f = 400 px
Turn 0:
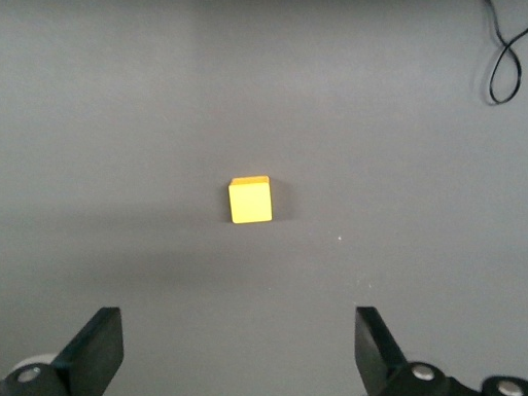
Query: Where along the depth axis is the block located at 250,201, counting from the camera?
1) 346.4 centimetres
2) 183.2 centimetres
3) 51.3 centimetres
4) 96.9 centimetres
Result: 3
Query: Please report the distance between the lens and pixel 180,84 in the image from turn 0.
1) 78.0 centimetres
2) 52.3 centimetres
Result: 2
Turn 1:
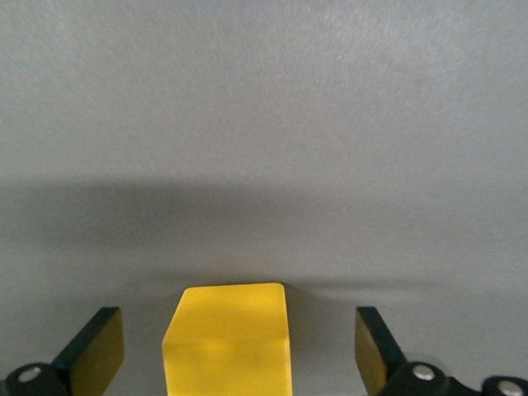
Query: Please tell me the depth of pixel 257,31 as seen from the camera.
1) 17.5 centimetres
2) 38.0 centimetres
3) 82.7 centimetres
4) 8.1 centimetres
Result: 1
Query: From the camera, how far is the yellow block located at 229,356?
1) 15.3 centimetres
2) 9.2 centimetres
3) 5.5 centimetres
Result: 1
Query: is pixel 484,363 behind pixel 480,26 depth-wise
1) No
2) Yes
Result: 2
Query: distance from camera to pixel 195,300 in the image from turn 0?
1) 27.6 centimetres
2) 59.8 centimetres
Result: 2
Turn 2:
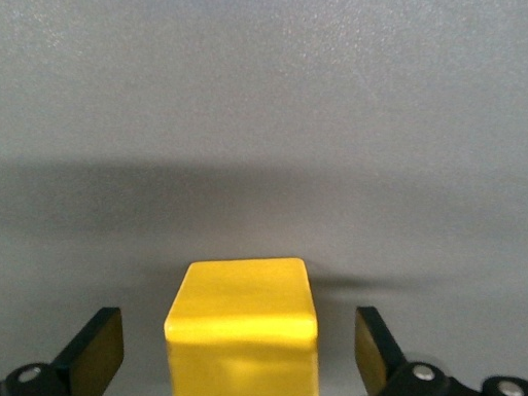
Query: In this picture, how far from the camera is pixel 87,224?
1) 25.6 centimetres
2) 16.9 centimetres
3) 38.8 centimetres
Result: 2
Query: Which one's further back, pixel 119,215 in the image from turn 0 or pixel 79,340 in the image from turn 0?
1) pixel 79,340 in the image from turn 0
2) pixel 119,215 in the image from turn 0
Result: 2
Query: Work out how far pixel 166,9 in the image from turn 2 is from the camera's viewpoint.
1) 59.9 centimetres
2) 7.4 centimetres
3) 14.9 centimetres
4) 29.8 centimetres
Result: 3
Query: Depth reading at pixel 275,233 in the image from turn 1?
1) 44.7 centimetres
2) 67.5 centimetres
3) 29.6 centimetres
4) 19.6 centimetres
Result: 4
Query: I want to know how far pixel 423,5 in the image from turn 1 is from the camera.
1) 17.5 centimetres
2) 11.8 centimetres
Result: 1
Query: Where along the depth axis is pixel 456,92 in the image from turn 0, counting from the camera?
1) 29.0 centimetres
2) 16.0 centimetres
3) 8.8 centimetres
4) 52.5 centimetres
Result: 4
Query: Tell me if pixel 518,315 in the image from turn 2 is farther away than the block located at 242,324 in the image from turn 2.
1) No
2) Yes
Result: 2
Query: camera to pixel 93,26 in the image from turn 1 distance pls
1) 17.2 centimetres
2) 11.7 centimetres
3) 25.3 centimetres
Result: 1
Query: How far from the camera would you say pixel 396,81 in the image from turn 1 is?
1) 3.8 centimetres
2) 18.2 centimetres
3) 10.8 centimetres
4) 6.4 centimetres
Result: 2
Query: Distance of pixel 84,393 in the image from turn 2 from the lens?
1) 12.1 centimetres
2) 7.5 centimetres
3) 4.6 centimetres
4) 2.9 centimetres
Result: 1
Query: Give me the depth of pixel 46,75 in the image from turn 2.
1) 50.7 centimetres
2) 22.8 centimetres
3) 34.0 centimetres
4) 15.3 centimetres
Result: 4
